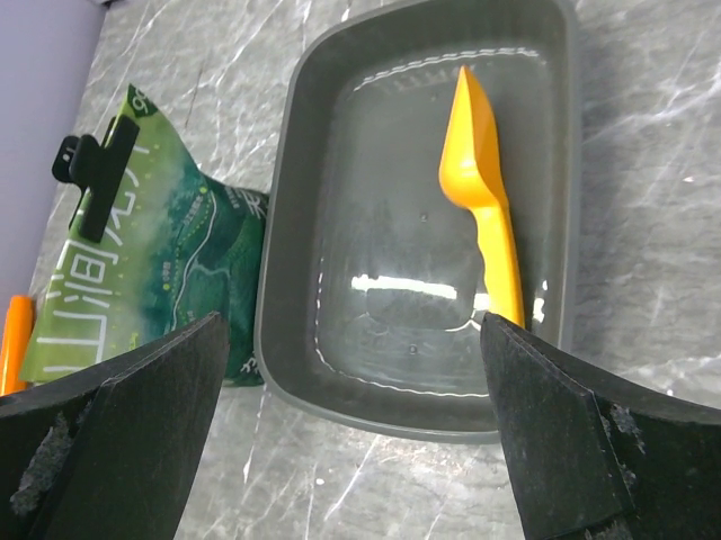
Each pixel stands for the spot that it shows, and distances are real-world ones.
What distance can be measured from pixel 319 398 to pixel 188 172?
0.217 meters

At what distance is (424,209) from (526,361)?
12.14 inches

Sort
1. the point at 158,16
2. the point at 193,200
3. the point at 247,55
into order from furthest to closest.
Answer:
the point at 158,16 > the point at 247,55 > the point at 193,200

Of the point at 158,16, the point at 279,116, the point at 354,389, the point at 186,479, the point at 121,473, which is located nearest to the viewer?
the point at 121,473

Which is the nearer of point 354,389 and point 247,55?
point 354,389

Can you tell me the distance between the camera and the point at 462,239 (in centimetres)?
38.2

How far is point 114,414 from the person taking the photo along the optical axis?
8.4 centimetres

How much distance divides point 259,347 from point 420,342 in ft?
0.458

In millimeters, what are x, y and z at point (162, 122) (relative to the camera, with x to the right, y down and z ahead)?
(-170, -121, 363)

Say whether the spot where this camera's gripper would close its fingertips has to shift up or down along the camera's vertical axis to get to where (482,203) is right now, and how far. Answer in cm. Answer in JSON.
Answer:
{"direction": "up", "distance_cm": 6.8}

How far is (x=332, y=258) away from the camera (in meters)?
0.441

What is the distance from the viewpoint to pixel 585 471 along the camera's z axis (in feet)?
0.252

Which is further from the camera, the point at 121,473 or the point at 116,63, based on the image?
the point at 116,63

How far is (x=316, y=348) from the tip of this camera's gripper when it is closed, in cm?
28.9

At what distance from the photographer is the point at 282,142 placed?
1.360 feet

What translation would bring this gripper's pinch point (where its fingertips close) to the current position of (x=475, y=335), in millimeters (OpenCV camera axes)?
(93, 37, 213)

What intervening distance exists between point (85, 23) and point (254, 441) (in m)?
0.775

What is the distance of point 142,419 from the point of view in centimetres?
9.4

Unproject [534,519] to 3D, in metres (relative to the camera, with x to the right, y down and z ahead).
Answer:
(0.038, 0.058, 0.101)

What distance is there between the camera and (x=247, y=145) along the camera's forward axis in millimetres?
526

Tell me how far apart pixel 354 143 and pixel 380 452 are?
297 millimetres

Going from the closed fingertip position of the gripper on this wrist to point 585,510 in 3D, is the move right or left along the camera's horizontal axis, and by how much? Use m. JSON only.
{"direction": "right", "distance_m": 0.044}

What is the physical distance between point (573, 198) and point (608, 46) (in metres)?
0.163

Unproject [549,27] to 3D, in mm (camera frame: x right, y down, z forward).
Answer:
(141, -187, 342)

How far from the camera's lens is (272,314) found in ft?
1.306

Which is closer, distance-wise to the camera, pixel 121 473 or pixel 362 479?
pixel 121 473

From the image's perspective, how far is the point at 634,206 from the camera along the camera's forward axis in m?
0.327
